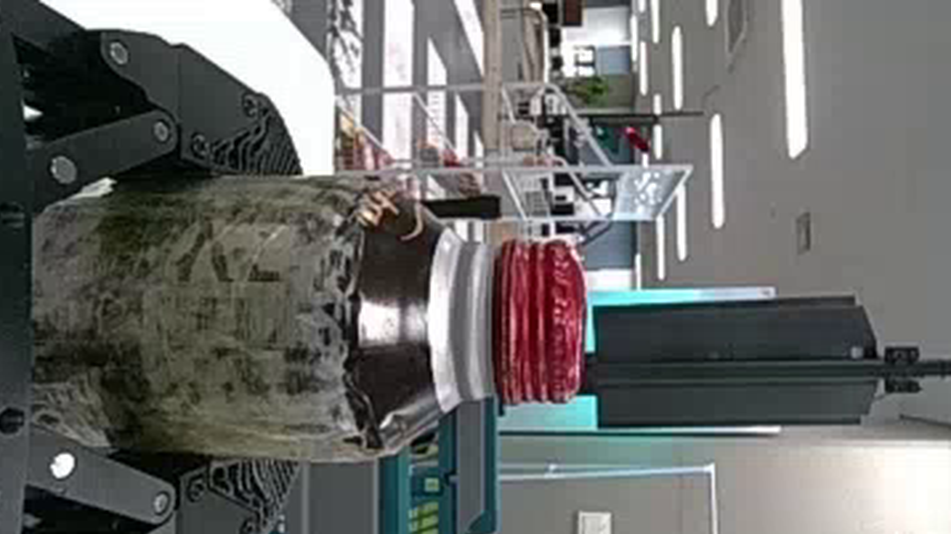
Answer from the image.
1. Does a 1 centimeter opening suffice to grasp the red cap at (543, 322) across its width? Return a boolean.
false
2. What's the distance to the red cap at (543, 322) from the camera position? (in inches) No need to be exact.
It's about 5 inches away.
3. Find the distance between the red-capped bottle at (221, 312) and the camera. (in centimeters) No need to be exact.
12 centimeters, roughly.
